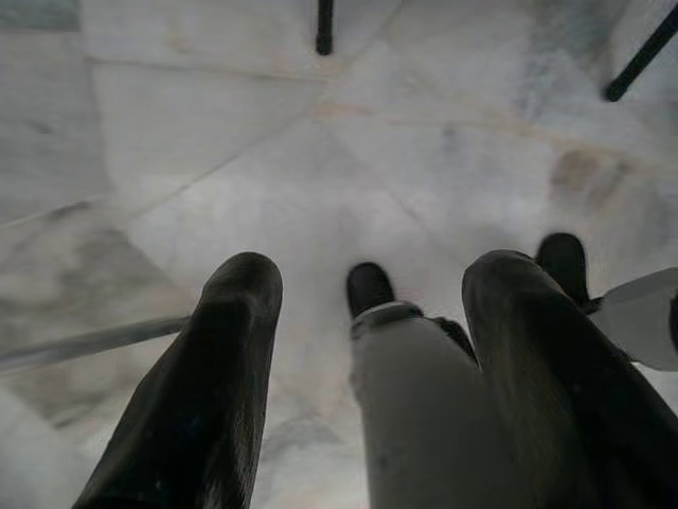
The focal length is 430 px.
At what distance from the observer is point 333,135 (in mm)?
605

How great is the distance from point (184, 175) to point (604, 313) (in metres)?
0.581

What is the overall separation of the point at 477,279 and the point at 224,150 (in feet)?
1.850

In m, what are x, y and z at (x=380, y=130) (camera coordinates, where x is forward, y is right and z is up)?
(0.604, 0.059, 0.171)

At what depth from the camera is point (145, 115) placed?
60.0 cm

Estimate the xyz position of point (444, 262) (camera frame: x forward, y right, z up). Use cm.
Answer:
(62.2, 15.4, -1.5)

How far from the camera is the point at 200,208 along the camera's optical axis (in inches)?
24.22

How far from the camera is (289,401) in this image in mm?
637

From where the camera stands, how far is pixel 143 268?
0.625 m

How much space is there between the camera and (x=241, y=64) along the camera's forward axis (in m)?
0.592

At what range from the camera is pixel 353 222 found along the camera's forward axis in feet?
2.027

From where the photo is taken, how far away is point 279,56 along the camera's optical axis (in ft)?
1.939

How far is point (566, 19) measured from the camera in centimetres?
58.5

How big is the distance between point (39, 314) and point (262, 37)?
522 millimetres

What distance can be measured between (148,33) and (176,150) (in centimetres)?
16.2

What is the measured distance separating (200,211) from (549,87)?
0.525 meters

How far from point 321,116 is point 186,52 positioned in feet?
0.676

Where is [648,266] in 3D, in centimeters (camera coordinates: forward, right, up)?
(61.8, 45.4, -2.2)
